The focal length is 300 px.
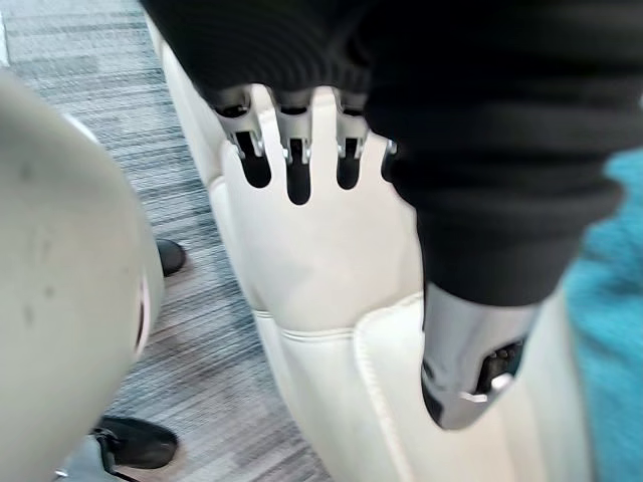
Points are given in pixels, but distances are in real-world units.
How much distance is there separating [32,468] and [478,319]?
0.217 m

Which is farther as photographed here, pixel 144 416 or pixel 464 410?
pixel 144 416

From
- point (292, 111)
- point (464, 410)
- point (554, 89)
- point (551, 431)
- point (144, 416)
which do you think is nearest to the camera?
point (554, 89)

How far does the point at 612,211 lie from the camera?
57 mm

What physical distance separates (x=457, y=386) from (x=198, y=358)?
23.72 inches

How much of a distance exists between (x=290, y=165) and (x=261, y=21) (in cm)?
9.9

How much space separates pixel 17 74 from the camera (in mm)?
521

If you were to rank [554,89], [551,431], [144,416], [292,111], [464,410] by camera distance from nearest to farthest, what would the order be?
[554,89] < [464,410] < [292,111] < [551,431] < [144,416]

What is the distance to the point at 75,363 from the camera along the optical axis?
0.526 feet

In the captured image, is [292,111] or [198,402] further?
[198,402]

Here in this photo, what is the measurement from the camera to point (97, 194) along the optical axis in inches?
7.00

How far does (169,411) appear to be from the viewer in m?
0.549

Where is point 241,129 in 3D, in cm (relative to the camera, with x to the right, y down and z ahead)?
(-3.7, -5.0, 12.8)

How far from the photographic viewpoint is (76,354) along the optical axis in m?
0.161

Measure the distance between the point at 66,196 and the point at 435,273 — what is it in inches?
7.35

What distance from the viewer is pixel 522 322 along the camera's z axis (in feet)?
0.214

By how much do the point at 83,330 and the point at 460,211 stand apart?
19.7cm

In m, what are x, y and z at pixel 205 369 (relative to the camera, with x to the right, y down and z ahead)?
(-0.238, 0.231, 0.582)

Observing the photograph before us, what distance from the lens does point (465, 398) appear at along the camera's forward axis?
7.6 centimetres

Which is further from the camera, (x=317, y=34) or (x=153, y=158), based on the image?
(x=153, y=158)

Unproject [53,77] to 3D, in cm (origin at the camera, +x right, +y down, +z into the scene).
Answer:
(-49.8, -30.6, 54.5)

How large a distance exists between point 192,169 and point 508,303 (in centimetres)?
65.6

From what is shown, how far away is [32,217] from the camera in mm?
140
